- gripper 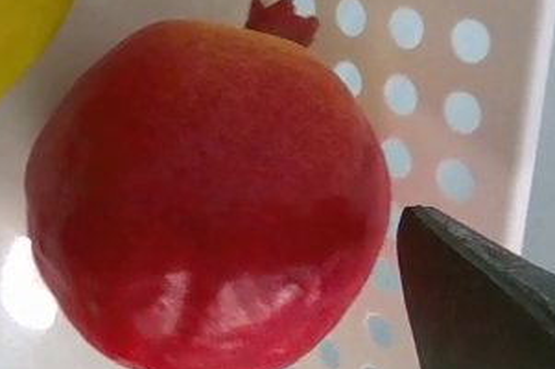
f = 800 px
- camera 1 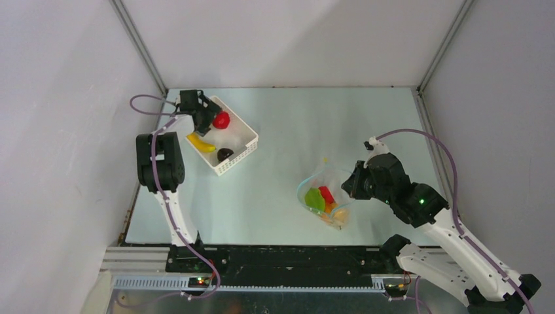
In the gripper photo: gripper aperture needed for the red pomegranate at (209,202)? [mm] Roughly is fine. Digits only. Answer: 69
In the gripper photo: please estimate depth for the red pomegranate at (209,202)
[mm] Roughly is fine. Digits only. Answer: 138
